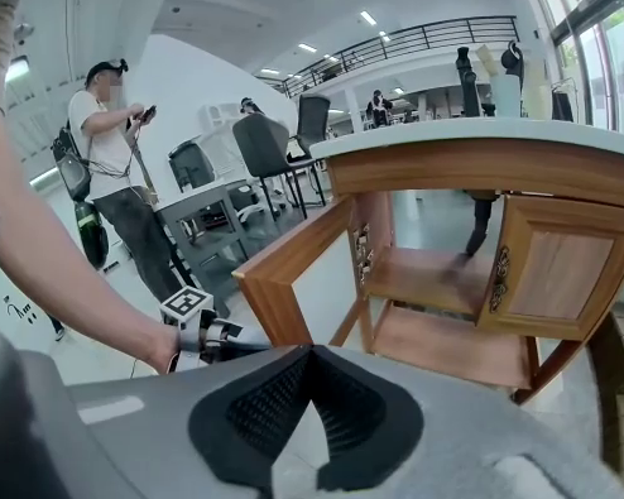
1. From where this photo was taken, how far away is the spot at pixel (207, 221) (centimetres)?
roughly 187 cm
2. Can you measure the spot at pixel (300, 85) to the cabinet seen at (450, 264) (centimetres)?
roughly 752 cm
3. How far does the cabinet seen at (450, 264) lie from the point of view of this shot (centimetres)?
roughly 43 cm
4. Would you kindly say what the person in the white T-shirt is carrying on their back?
The person in the white T-shirt has a backpack on their back.
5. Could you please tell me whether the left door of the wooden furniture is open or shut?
It is open.
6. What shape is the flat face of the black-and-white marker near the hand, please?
Roughly square.
